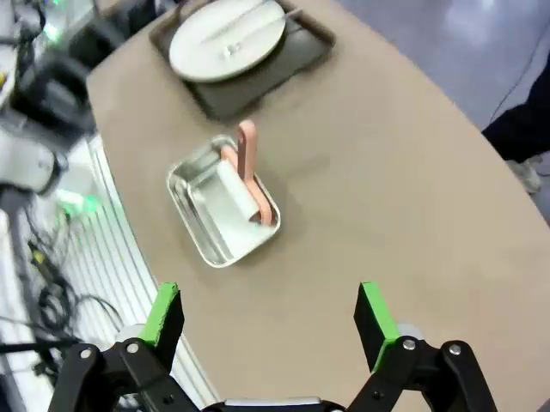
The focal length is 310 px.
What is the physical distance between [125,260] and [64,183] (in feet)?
0.878

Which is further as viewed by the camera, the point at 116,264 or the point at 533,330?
the point at 116,264

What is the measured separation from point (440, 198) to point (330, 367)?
297 millimetres

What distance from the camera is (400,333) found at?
97mm

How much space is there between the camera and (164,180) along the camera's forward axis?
54.0 centimetres

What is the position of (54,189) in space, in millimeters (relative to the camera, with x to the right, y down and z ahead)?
(-569, -59, 657)

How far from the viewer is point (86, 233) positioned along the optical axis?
738 millimetres

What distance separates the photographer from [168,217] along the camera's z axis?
1.702ft

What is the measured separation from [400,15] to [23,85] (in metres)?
2.217

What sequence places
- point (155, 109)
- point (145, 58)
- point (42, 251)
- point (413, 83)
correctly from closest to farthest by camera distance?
point (413, 83), point (155, 109), point (145, 58), point (42, 251)

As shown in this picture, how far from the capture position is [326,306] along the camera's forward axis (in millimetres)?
425

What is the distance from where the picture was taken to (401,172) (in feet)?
1.463

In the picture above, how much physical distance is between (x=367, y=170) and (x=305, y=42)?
293mm

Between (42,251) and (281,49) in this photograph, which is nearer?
(281,49)

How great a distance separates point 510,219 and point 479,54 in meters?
1.417

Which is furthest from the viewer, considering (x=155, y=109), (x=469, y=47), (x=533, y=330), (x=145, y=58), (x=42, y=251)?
(x=469, y=47)

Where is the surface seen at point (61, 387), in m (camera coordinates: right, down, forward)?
(-0.063, 0.051, 0.065)

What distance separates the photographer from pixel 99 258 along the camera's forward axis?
2.321ft

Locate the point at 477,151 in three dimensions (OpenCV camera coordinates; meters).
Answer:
(0.326, -0.098, 0.424)

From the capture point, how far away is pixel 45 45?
3.956ft

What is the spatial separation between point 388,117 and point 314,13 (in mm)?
303

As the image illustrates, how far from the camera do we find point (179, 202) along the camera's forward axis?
468 mm

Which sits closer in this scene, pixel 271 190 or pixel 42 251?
pixel 271 190
